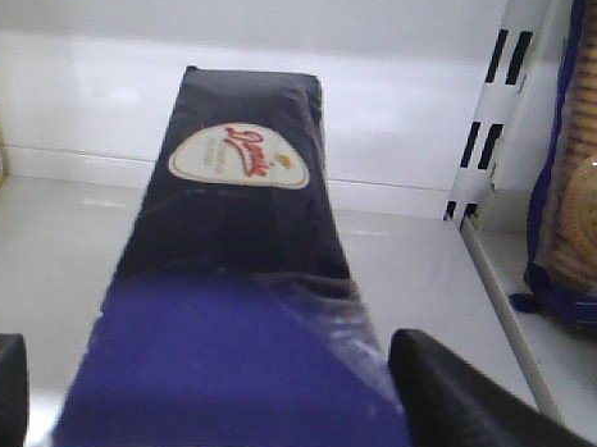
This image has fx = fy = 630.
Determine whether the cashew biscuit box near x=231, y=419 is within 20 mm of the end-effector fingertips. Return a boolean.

false

